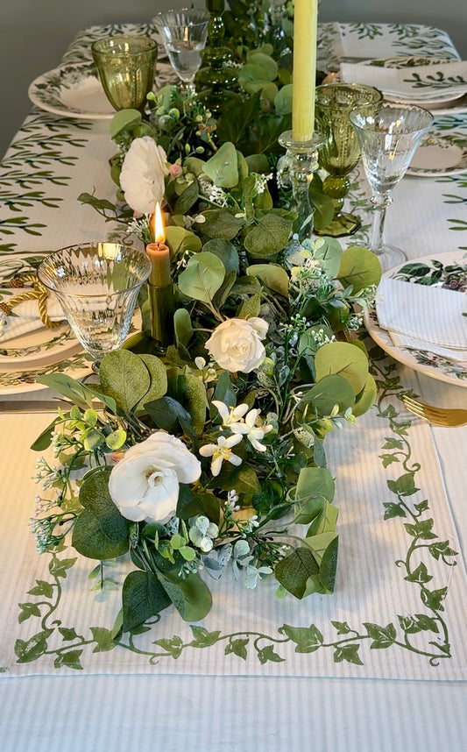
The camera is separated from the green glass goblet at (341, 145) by 1299 millimeters.
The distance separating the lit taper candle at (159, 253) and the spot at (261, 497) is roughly 206 millimeters.
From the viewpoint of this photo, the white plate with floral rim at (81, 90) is 1720 millimeters away.
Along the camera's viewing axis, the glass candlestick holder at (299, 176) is 1130 millimeters out.
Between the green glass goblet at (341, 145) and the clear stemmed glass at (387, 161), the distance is 95 millimeters.
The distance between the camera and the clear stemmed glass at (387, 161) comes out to 1219 millimeters.
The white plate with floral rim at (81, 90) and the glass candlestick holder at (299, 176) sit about 690 millimeters from each other.
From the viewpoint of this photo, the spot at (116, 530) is 867 millimeters away.
